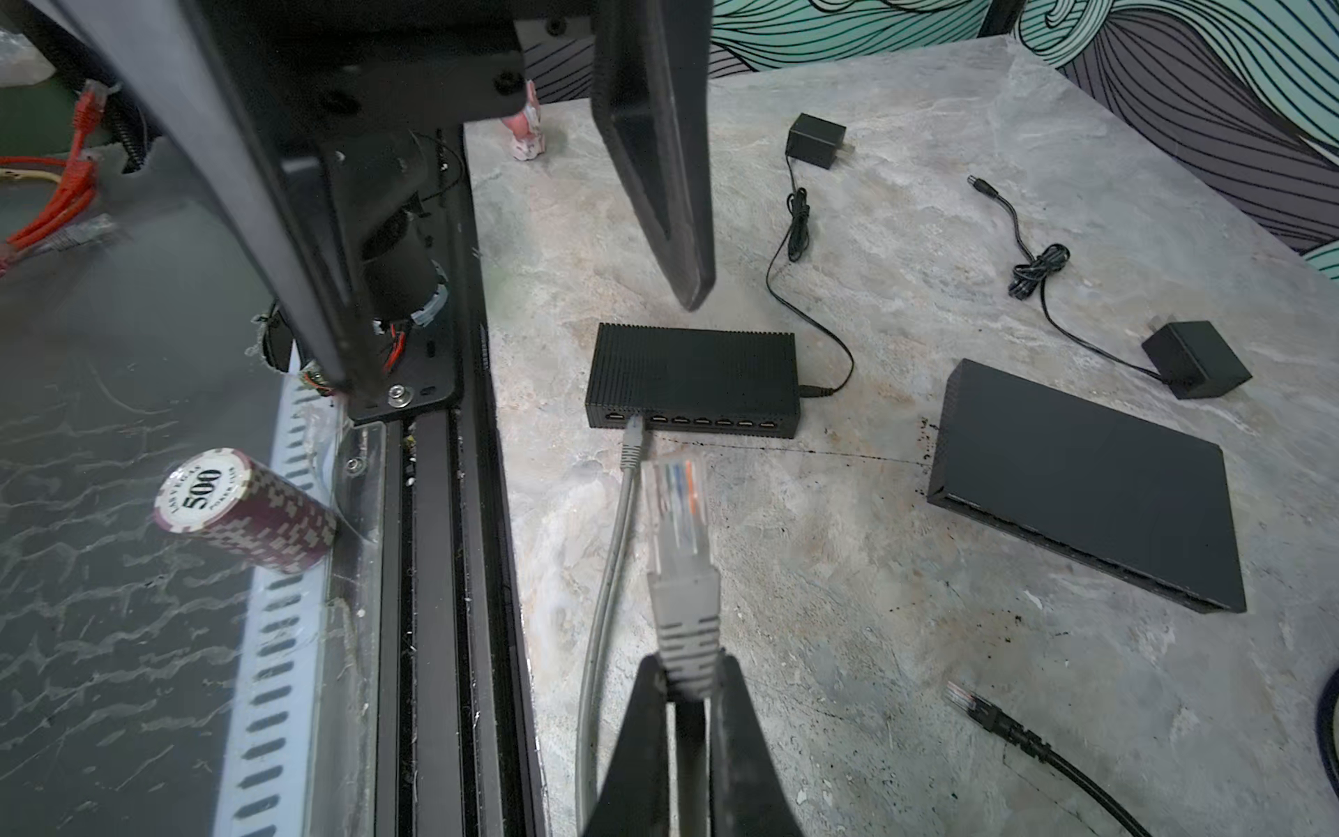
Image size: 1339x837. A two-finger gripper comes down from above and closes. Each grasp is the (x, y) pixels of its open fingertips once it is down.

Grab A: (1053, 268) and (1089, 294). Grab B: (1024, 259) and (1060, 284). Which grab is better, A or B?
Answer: B

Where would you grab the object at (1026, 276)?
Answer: [[1017, 262], [1058, 293]]

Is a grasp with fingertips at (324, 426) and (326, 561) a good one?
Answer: No

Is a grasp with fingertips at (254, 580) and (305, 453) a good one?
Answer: Yes

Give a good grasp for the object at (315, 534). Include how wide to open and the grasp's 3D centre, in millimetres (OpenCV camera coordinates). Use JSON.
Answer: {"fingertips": [[203, 573], [299, 460]], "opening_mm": 62, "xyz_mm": [-228, 50, 247]}

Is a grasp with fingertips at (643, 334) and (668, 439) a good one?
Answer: Yes

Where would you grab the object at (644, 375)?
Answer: [[591, 451], [671, 460]]

